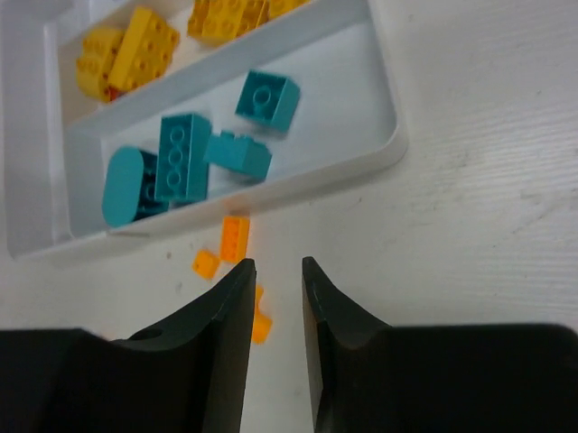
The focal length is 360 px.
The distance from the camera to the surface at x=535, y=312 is 17.9 cm.
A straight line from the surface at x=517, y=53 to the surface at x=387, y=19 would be 7.9 cm long.
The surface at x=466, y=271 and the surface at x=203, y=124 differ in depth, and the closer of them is the surface at x=466, y=271.
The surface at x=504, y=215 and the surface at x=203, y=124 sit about 20.3 cm from each other.
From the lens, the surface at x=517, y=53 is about 19.0 cm away.
